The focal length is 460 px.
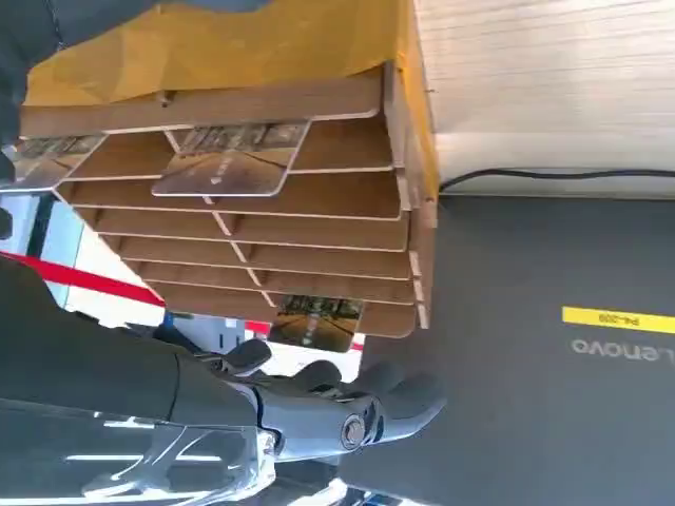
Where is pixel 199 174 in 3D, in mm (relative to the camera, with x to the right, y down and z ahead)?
(-49, -28, 160)

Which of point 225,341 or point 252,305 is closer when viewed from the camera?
point 252,305

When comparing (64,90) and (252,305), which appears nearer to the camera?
(64,90)

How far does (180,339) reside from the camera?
53.33 inches

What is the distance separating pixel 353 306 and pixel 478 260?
139 mm

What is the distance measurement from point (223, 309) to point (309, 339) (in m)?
0.087

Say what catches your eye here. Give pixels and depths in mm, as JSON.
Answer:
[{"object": "rack", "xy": [295, 104], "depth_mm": 165}]

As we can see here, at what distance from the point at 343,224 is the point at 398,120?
7.6 centimetres

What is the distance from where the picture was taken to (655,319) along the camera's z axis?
0.305 meters

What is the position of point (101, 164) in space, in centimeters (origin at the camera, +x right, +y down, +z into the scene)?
(-11.4, -4.3, 21.5)

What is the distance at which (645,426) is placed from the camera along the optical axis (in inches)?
11.00

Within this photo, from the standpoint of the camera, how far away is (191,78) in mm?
181

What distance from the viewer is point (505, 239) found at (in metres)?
0.358

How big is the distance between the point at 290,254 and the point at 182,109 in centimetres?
10.1

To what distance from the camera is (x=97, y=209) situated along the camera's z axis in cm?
27.3

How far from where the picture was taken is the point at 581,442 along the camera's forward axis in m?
0.286

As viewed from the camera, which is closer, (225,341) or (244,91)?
(244,91)

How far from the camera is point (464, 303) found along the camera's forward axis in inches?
13.48
